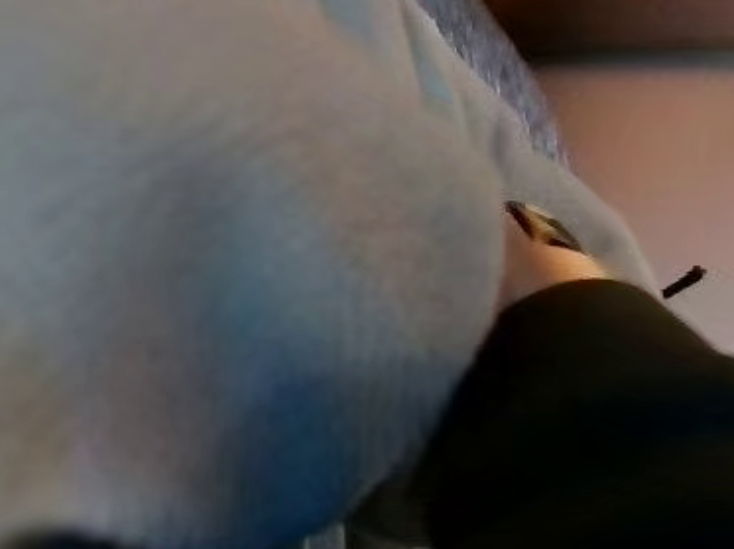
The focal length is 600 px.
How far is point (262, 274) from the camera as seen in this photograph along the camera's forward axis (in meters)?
0.063

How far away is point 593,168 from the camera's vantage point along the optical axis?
0.808 meters

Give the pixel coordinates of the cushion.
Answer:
(54, 217)

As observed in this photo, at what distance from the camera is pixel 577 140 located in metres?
0.837

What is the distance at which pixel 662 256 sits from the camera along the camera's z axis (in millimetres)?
716

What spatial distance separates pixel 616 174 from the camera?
792mm

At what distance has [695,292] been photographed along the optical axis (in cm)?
68.2
